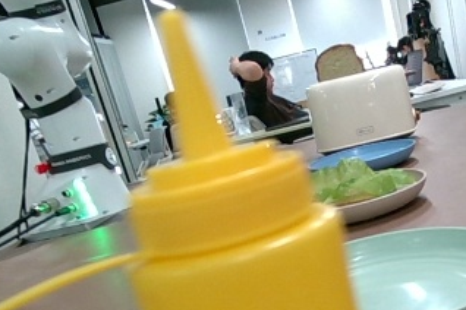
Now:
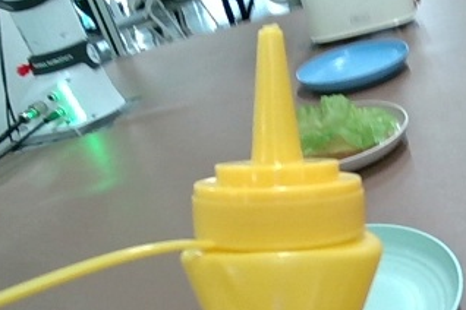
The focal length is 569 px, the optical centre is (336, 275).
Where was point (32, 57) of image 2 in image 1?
[51, 157]
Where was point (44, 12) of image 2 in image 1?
[65, 116]
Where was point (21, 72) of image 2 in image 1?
[39, 170]
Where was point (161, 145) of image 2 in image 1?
hidden
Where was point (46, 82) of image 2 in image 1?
[62, 180]
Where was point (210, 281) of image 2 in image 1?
moved
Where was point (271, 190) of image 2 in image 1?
moved
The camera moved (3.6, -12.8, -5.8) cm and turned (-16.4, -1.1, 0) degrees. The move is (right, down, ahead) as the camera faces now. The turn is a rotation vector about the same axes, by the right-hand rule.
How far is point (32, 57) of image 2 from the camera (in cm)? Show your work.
In image 1: (51, 157)
Lens distortion: small
Corrected for the turn = (51, 157) rotated by (16.4, 1.1, 0) degrees = (34, -27)
Parallax in y = -27 - 57 = -84 px
Pixels from centre = -27 - 275 = -302 px
Depth = (focal length * move down - pixels from centre * move ahead) / parallax = (569 * (-12.8) - (-302) * (-5.8)) / (-84) = (-7283.2 - 1751.6) / (-84) = -9034.8 / (-84) = 107.6 cm
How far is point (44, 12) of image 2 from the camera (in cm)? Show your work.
In image 1: (65, 116)
Lens distortion: small
Corrected for the turn = (65, 116) rotated by (16.4, 1.1, 0) degrees = (43, -78)
Parallax in y = -78 - 12 = -90 px
Pixels from centre = -78 - 275 = -353 px
Depth = (focal length * move down - pixels from centre * move ahead) / parallax = (569 * (-12.8) - (-353) * (-5.8)) / (-90) = (-7283.2 - 2047.4) / (-90) = -9330.6 / (-90) = 103.7 cm
